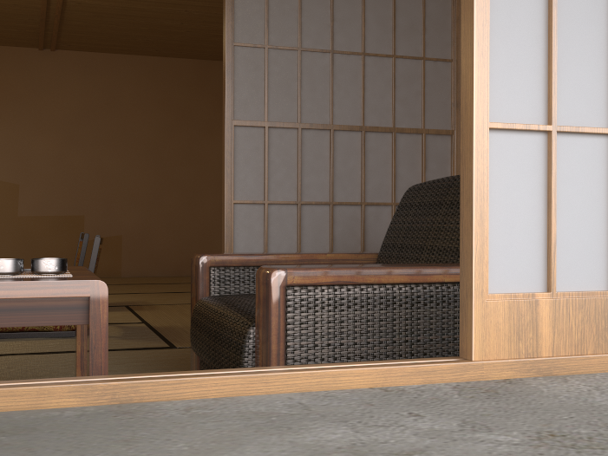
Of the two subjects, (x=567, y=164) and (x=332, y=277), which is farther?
(x=567, y=164)

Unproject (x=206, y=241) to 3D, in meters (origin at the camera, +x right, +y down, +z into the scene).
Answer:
(-1.12, 0.16, 8.85)

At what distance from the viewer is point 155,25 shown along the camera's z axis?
726 cm

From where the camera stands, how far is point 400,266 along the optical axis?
1796 millimetres

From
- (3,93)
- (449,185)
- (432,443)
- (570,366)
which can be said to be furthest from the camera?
(3,93)

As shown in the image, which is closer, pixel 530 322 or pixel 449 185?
pixel 530 322

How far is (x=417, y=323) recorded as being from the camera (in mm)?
1801

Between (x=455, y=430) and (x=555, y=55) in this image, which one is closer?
(x=455, y=430)

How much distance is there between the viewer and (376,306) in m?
1.77

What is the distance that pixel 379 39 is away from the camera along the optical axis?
392 centimetres

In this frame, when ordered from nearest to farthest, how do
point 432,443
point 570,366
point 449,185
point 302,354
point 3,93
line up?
point 432,443 < point 570,366 < point 302,354 < point 449,185 < point 3,93

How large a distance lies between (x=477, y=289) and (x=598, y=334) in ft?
0.83

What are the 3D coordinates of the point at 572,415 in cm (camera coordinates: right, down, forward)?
(36, 25, 104)

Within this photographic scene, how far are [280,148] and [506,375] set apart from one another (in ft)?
6.54

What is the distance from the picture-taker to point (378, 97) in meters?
4.00

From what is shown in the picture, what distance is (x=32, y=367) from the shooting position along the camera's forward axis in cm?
327

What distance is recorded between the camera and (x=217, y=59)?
347 inches

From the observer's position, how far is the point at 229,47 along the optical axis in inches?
112

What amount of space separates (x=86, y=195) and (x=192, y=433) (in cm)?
782

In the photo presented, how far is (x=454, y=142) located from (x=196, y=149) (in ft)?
19.6

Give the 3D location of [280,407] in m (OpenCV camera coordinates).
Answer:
(-0.03, 0.25, 1.07)

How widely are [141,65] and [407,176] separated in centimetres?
564

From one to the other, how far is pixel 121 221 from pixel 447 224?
266 inches
